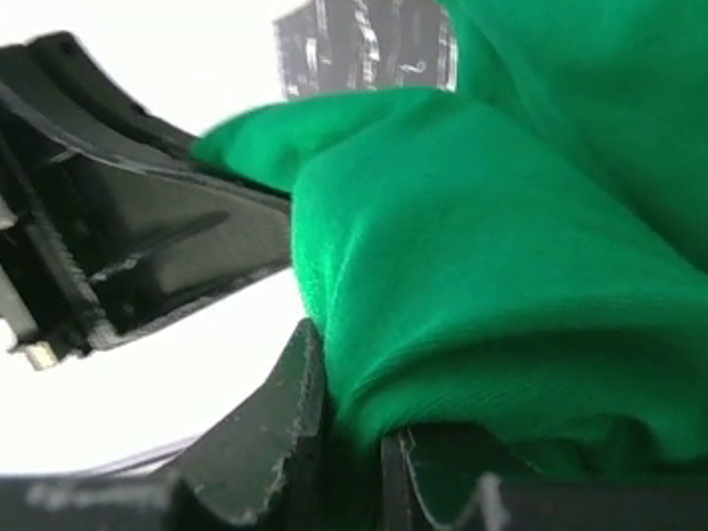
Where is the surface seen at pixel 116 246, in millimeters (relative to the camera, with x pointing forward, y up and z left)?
(252, 6, 77)

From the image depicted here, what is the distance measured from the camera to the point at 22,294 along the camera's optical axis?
0.242m

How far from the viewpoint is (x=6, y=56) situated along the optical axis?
24.2 cm

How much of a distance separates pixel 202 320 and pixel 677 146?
842mm

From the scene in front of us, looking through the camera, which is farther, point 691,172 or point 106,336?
point 106,336

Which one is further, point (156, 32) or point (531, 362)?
point (156, 32)

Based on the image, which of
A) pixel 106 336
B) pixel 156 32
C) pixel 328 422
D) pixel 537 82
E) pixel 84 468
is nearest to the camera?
pixel 328 422

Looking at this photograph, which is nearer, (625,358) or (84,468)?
(625,358)

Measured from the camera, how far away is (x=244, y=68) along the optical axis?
74.7 centimetres

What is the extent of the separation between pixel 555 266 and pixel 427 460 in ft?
0.142

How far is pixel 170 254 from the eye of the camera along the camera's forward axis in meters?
0.251

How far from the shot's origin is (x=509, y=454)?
8.1cm

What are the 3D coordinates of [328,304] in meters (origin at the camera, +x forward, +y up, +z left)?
(0.128, -0.006, 0.004)

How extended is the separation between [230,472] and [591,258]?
2.55 inches

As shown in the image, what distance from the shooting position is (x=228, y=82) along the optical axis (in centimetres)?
75.2

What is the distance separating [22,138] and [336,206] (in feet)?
0.461

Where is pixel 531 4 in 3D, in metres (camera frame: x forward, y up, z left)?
(0.189, 0.064, -0.044)

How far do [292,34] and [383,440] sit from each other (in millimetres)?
536

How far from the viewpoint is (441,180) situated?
5.27 inches

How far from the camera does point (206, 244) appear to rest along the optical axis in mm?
247

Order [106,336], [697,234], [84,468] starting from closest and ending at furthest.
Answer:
[697,234]
[106,336]
[84,468]

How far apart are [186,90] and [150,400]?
446 millimetres

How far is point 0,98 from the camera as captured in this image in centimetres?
23.1
